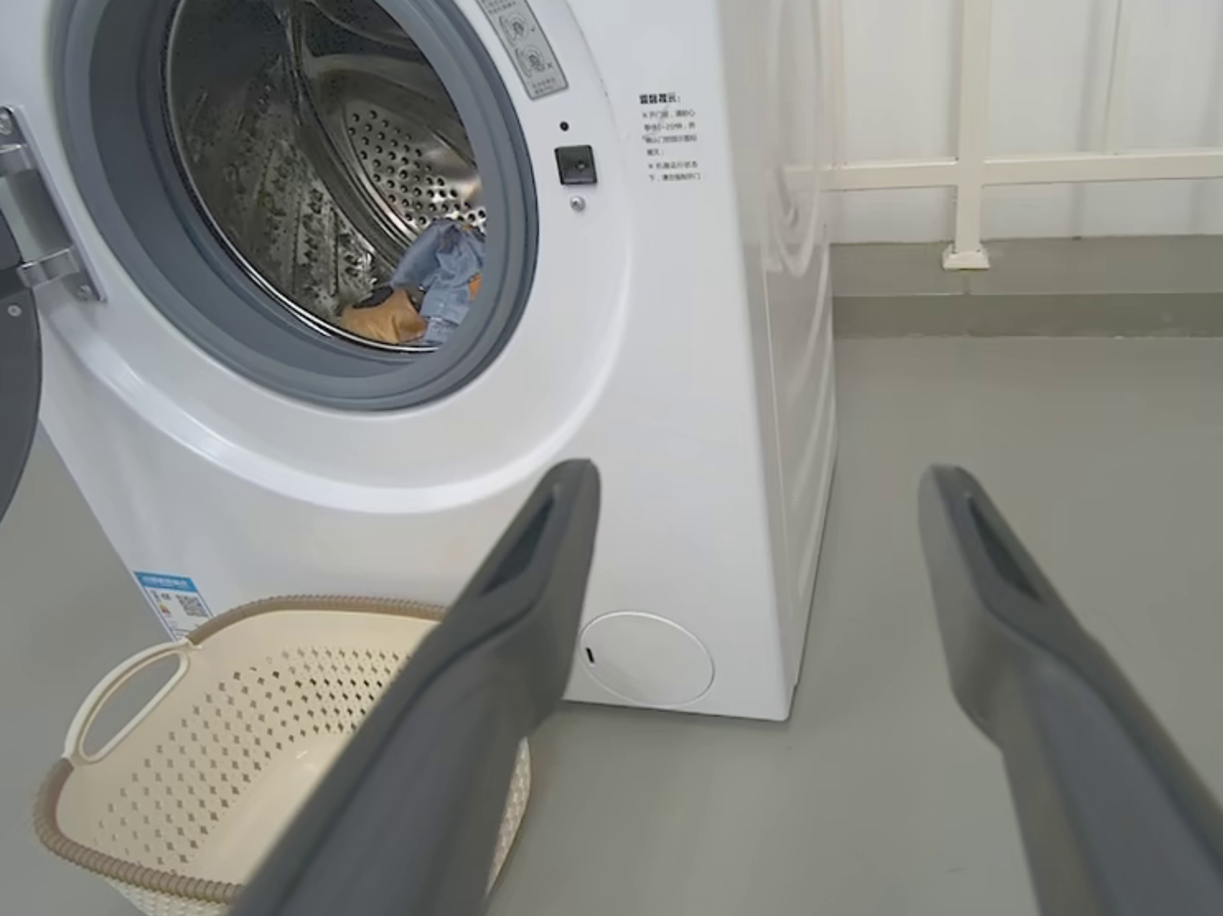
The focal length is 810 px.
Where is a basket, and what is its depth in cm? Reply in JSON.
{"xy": [167, 804], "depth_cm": 55.9}
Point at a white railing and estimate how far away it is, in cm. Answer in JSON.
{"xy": [973, 170], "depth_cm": 107.9}
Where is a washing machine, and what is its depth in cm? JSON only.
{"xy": [277, 158], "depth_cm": 72.5}
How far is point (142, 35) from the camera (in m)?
0.498
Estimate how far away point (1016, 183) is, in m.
1.091
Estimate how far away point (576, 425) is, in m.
0.509
